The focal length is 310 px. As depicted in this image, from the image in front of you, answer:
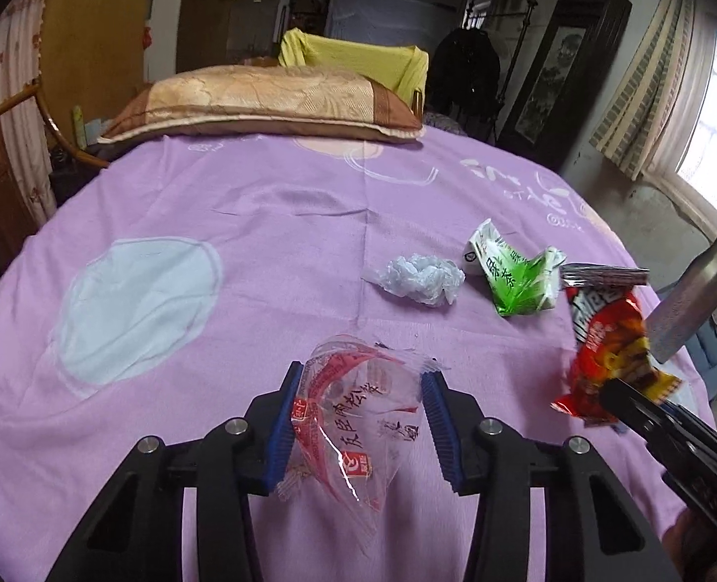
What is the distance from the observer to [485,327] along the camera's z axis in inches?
9.19

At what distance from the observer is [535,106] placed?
1398 mm

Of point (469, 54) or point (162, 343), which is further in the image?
point (469, 54)

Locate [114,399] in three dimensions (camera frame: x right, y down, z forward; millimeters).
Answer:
(-150, 66, 135)

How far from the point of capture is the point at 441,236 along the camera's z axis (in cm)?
30.6

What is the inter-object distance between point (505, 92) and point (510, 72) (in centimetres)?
18.6

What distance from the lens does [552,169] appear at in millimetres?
1425

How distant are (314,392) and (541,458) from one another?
0.239ft

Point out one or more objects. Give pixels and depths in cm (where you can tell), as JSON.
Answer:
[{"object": "yellow-covered chair", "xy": [354, 63], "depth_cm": 92.3}, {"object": "crumpled clear wrapper", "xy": [421, 278]}, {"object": "green-and-white packet", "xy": [513, 274], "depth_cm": 27.6}, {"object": "purple cloth", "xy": [265, 231], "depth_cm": 26.8}, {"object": "brown pillow", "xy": [265, 104], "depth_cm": 41.8}]

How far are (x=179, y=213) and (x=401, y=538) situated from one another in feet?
1.070

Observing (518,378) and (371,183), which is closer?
(518,378)

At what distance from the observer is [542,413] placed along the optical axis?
18.4cm

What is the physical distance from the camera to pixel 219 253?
0.776 feet

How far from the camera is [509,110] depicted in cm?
170.5

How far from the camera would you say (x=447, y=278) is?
226 millimetres

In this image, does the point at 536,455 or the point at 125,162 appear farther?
the point at 125,162

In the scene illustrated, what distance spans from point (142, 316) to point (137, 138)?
388mm

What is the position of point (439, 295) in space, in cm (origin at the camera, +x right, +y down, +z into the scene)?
(6.3, 0.4, 23.1)
